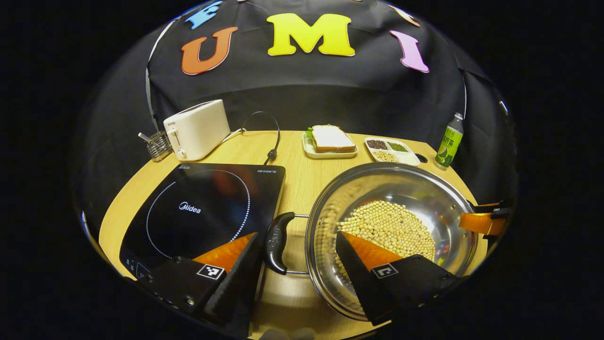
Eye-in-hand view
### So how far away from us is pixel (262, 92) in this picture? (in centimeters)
approx. 47.8 cm

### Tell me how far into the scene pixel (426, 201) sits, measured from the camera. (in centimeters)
approx. 19.4 cm

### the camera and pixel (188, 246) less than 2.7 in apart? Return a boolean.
false

